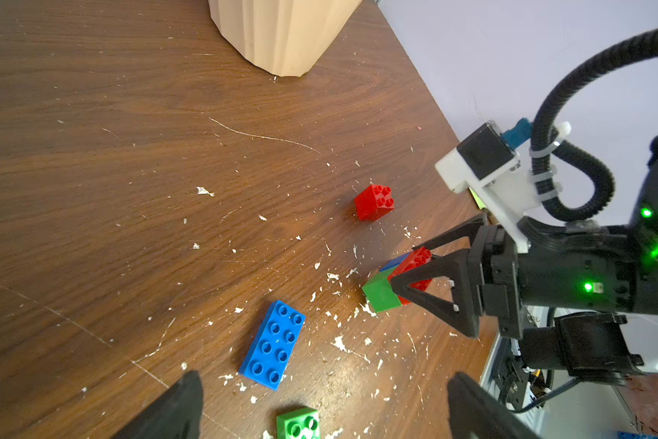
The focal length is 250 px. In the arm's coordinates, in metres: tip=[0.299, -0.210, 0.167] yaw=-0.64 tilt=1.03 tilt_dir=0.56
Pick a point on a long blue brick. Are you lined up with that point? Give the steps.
Long blue brick: pixel (266, 360)
Going straight down, the gripper lands at: (230, 368)
Gap right in the picture ≈ 0.024 m
Gap up in the picture ≈ 0.005 m
Picture right, in the arm's axes = (cos(yaw), sin(yaw)) = (cos(-0.64), sin(-0.64)) = (0.802, -0.597)
Picture up, in the arm's axes = (-sin(yaw), cos(yaw)) = (0.597, 0.802)
Move = gap right × picture right + gap up × picture up = 0.024 × (0.802, -0.597) + 0.005 × (0.597, 0.802) = (0.022, -0.010) m
Target = tip + move = (0.299, -0.210) + (0.022, -0.010) = (0.321, -0.220) m
Distance to move = √(0.022² + (-0.010)²) = 0.024 m
Lined up (within 0.02 m)? 0.024 ≥ 0.02, so no
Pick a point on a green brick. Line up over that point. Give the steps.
Green brick: pixel (298, 424)
Going straight down, the gripper lands at: (230, 368)
Gap right in the picture ≈ 0.054 m
Gap up in the picture ≈ -0.039 m
Picture right, in the arm's axes = (cos(yaw), sin(yaw)) = (cos(-0.64), sin(-0.64)) = (0.802, -0.597)
Picture up, in the arm's axes = (-sin(yaw), cos(yaw)) = (0.597, 0.802)
Move = gap right × picture right + gap up × picture up = 0.054 × (0.802, -0.597) + (-0.039) × (0.597, 0.802) = (0.020, -0.064) m
Target = tip + move = (0.299, -0.210) + (0.020, -0.064) = (0.319, -0.274) m
Distance to move = √(0.020² + (-0.064)²) = 0.067 m
Lined up before the move (within 0.02 m)? 0.067 ≥ 0.02, so no
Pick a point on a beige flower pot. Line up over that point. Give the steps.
Beige flower pot: pixel (281, 29)
Going straight down, the gripper lands at: (230, 368)
Gap right in the picture ≈ -0.012 m (measured parallel to the ground, though from here the point appears right of the landing spot)
Gap up in the picture ≈ 0.320 m
Picture right, in the arm's axes = (cos(yaw), sin(yaw)) = (cos(-0.64), sin(-0.64)) = (0.802, -0.597)
Picture up, in the arm's axes = (-sin(yaw), cos(yaw)) = (0.597, 0.802)
Move = gap right × picture right + gap up × picture up = -0.012 × (0.802, -0.597) + 0.320 × (0.597, 0.802) = (0.181, 0.264) m
Target = tip + move = (0.299, -0.210) + (0.181, 0.264) = (0.480, 0.054) m
Distance to move = √(0.181² + 0.264²) = 0.320 m
Lined up before the move (within 0.02 m)? 0.320 ≥ 0.02, so no
